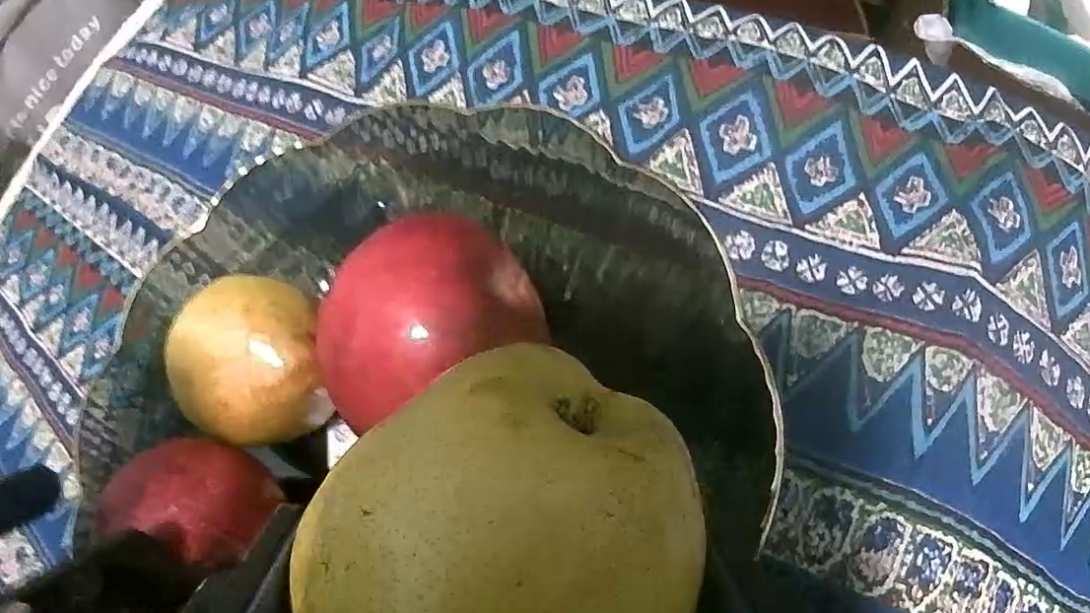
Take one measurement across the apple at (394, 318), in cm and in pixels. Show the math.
Real size ≈ 6.3 cm
Endpoints: (317, 357), (515, 259)
Apparent size = sqrt((515 - 317)^2 + (357 - 259)^2) = 221 px
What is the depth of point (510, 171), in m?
0.197
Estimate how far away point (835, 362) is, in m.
0.166
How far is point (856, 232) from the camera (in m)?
0.179
